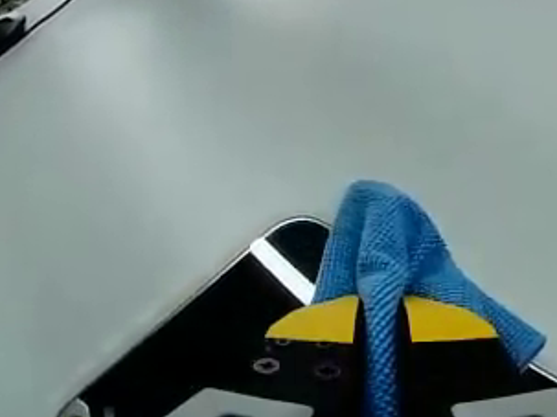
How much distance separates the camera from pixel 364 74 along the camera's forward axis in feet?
0.691

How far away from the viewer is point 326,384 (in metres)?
0.076

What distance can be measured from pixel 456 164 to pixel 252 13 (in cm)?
20.1

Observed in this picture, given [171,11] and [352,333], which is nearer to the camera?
[352,333]

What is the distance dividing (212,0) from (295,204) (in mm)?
231

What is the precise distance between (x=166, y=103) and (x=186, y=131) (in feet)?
0.108

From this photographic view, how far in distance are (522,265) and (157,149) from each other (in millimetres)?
187

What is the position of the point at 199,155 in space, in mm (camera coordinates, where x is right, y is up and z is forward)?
(-41, 26, 197)

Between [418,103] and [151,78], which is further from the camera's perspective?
[151,78]

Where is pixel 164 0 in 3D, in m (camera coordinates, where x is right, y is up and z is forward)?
(-0.118, 0.190, 0.323)

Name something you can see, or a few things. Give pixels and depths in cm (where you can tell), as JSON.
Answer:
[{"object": "mirror", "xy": [173, 370]}, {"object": "blue cleaning cloth", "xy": [394, 259], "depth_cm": 11.3}]

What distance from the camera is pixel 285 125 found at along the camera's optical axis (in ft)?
0.648

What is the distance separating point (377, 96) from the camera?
198mm

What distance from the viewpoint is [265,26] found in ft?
0.850

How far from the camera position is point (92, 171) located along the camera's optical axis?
20.6 cm

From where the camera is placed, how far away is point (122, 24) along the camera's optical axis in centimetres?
31.1

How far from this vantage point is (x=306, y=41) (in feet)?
0.787

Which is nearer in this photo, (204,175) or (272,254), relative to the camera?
(272,254)
